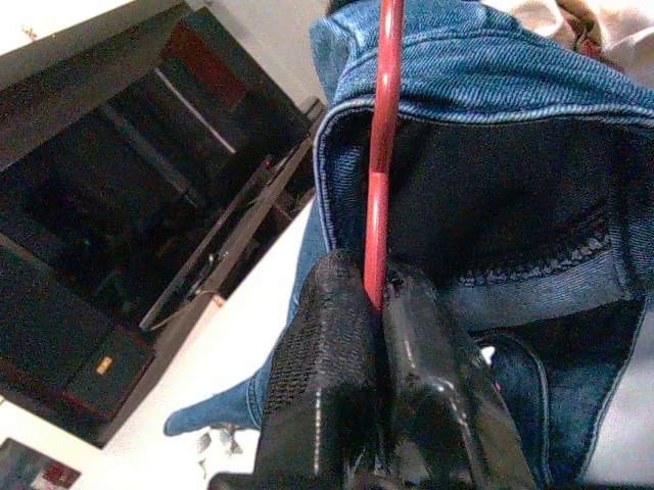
Q1. Calculate the distance from the point at column 514, row 284 to the point at column 585, row 85. Use meters. Leave out the unit.
A1. 0.069

Q2. How much farther from the camera is the point at column 514, row 284 than the point at column 284, row 340 in meters? Leave out the unit.
A2. 0.067

Q3. Which of the point at column 361, row 304 and the point at column 355, row 188 is the camera farther from?
A3. point at column 355, row 188

